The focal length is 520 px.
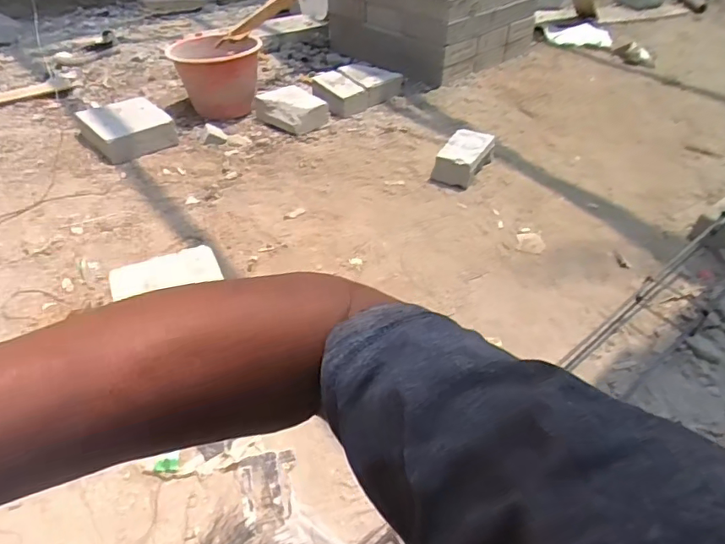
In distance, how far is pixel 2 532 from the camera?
0.728 m

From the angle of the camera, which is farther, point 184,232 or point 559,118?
point 559,118

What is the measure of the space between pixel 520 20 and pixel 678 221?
1017mm

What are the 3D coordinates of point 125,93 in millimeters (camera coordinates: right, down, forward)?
(-763, -576, 1673)

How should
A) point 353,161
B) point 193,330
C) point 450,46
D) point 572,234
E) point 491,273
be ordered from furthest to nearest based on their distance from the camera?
point 450,46
point 353,161
point 572,234
point 491,273
point 193,330

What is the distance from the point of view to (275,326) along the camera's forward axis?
234 mm

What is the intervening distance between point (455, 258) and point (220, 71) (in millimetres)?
893

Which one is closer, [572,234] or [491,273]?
[491,273]

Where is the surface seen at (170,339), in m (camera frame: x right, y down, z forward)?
(-0.074, 0.026, 0.200)

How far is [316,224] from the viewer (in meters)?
1.231

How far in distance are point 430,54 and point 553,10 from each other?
3.562 ft

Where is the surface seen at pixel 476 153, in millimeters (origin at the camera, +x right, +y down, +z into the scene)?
(296, -309, 1352)

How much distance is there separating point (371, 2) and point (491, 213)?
3.144ft

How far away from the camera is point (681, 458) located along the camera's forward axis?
14.4 centimetres

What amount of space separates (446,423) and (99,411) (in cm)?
12.1

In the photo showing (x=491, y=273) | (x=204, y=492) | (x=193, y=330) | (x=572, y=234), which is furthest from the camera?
(x=572, y=234)

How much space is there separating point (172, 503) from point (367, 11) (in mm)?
1641

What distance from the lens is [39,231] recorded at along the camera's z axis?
116.4 cm

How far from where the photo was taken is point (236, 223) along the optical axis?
1.203m

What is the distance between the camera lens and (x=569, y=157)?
1.533 m

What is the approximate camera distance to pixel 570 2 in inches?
95.89

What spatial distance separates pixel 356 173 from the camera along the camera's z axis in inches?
55.14

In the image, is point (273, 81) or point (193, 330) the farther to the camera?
point (273, 81)
